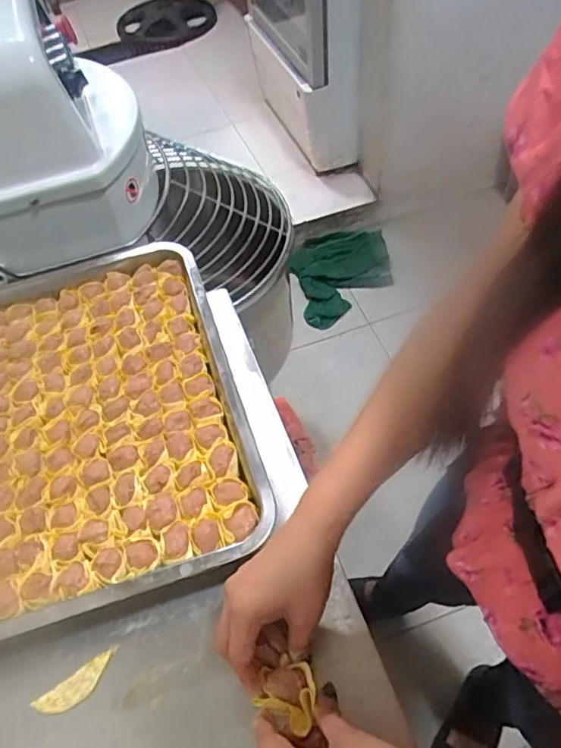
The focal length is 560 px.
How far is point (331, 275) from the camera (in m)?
1.748
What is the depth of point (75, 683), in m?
0.441
